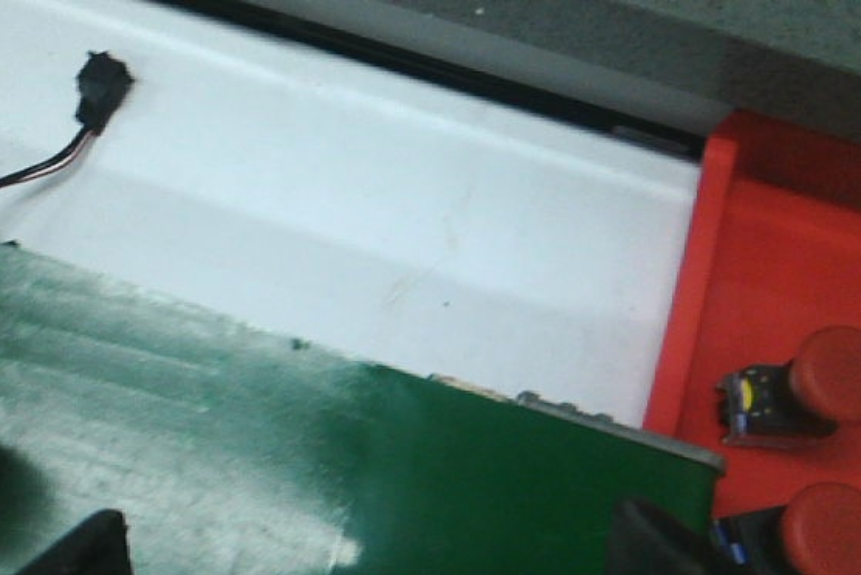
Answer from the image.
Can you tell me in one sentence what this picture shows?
A worn green surface lies beside a white surface with a small black wired part on it, next to a red tray holding black parts with round red caps.
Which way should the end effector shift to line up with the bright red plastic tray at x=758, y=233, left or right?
Right
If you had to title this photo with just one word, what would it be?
Workbench
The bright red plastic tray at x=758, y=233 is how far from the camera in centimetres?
37.6cm
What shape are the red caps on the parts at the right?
Round, like mushroom caps
